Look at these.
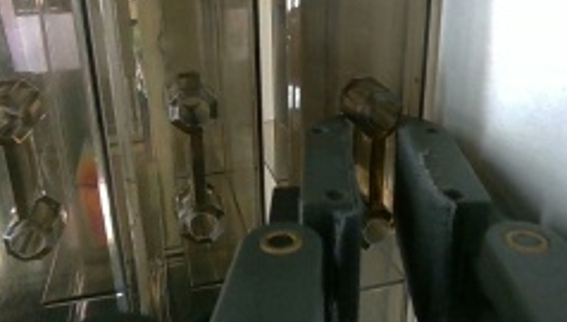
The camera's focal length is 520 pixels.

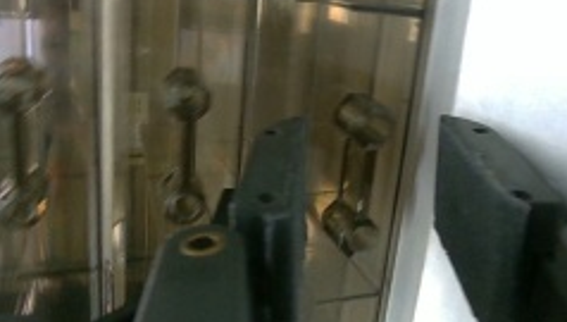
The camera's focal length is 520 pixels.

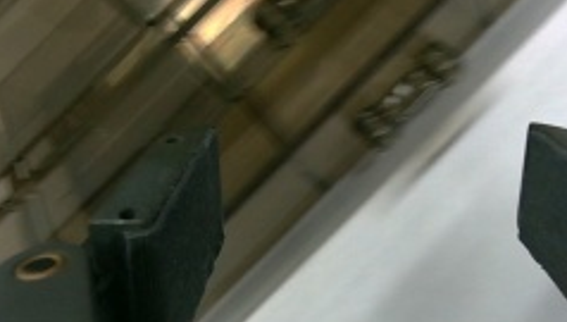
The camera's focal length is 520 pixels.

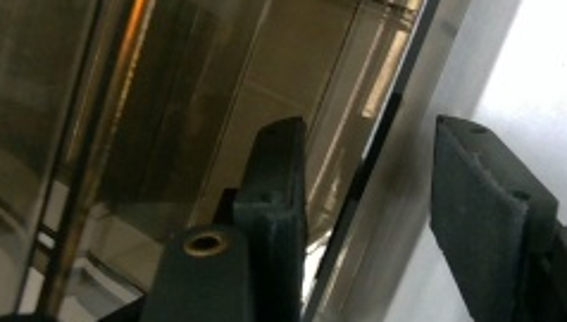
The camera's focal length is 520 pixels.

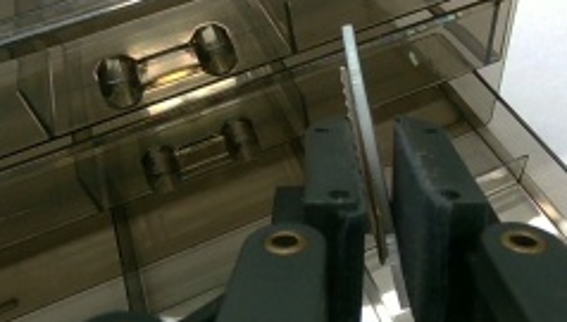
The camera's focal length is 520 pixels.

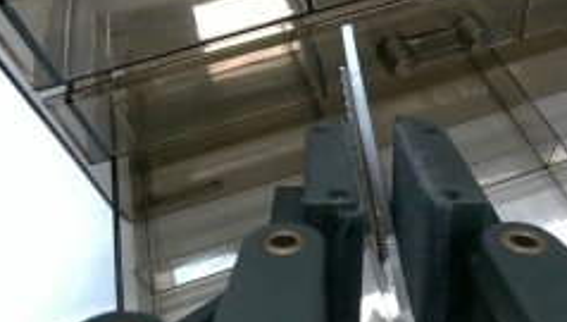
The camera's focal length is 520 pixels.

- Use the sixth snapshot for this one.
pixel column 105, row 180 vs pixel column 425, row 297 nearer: Pixel column 425, row 297.
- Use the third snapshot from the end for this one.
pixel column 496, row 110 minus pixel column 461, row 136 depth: 23 mm.
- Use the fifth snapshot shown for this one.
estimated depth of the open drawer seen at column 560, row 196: 197 mm.
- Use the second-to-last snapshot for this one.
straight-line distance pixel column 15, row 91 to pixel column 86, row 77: 17 mm.
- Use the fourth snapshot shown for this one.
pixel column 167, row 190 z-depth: 128 mm.
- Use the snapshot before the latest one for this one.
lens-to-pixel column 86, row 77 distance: 138 mm.
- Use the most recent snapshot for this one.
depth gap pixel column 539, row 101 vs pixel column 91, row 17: 67 mm.
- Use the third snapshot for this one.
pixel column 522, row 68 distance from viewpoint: 155 mm.
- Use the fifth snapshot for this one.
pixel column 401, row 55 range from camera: 169 mm.
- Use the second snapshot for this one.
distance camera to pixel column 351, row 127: 112 mm.
